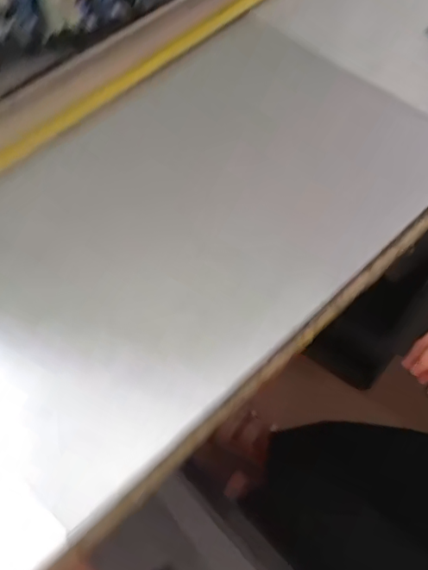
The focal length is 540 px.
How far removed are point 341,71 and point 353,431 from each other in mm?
446

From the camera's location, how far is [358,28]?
1.676ft

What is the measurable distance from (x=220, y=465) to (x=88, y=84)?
27.41 inches

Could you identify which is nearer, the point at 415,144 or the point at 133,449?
the point at 133,449

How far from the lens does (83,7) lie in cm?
48.3

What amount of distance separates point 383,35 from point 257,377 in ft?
1.111

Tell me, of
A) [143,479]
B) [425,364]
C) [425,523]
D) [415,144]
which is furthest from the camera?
[425,523]

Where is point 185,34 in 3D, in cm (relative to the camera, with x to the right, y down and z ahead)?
(-2.6, -21.9, 52.5)

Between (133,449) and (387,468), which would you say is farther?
(387,468)

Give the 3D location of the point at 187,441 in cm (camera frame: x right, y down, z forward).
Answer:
(-1.6, 9.8, 31.9)

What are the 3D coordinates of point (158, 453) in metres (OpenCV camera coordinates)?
(-0.034, 0.103, 0.312)

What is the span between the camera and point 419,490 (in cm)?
64.4

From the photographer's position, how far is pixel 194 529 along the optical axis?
0.530 metres

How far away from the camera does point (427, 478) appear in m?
0.641

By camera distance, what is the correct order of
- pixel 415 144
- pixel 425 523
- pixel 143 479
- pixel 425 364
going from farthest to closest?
1. pixel 425 523
2. pixel 415 144
3. pixel 425 364
4. pixel 143 479

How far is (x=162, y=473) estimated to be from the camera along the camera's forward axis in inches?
12.33

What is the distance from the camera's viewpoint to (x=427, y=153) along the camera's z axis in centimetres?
45.3

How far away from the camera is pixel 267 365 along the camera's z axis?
0.344 meters

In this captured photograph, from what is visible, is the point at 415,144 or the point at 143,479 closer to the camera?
the point at 143,479

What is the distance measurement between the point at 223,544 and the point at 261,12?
50.5 centimetres

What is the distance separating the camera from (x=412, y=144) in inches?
17.83

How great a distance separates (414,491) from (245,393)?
0.433 m

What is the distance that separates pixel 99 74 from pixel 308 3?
0.626 feet
